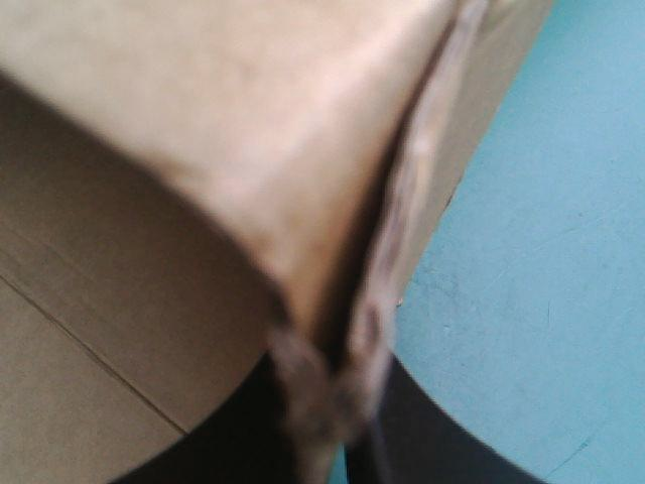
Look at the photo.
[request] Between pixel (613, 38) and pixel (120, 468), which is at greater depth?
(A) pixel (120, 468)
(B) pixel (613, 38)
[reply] B
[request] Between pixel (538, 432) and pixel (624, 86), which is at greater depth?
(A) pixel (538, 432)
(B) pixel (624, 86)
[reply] B
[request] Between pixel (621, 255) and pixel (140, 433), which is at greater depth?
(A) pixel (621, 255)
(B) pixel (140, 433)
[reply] A
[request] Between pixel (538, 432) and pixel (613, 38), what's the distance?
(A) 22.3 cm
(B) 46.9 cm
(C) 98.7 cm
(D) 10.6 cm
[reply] A
